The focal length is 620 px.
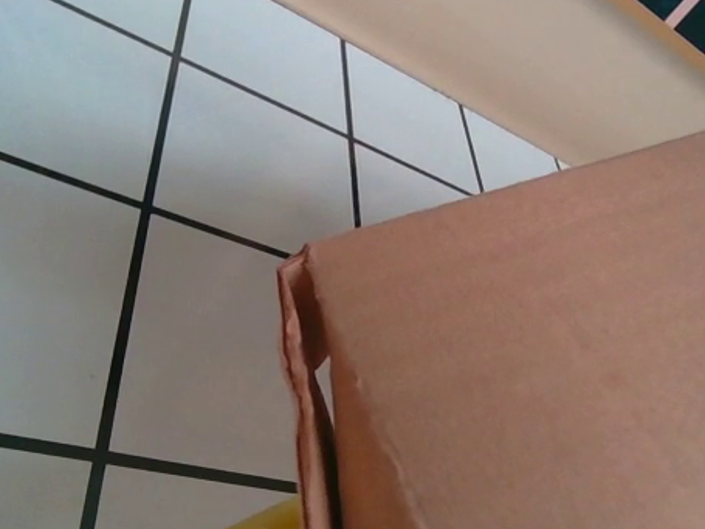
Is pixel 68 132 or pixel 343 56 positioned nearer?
pixel 68 132

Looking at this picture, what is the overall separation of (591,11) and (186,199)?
0.337 m

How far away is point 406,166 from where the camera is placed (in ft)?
1.183

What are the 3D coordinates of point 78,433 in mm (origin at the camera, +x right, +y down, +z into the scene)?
(-80, 49, 173)

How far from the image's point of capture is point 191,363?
0.681 ft

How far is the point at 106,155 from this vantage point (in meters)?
0.239

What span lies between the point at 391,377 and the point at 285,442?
0.162 meters

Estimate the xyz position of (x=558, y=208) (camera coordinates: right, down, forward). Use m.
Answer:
(0.025, -0.007, 0.075)

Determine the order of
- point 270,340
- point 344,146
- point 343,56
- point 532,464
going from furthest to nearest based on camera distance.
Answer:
point 343,56
point 344,146
point 270,340
point 532,464

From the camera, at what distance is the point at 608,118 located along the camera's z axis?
511 millimetres

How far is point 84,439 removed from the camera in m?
0.173

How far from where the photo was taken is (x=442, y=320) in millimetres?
63

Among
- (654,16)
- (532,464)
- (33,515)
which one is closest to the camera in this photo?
(532,464)

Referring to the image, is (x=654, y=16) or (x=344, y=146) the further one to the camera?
(x=654, y=16)

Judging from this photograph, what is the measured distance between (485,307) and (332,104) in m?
0.306

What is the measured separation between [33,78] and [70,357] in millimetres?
122

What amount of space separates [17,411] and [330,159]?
200 mm

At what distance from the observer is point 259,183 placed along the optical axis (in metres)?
0.280

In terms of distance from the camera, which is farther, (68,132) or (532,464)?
(68,132)

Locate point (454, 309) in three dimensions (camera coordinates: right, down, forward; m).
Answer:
(0.011, 0.005, 0.064)

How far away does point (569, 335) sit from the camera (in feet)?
0.201

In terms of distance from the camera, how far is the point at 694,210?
2.90 inches

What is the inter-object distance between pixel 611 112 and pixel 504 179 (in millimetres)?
150
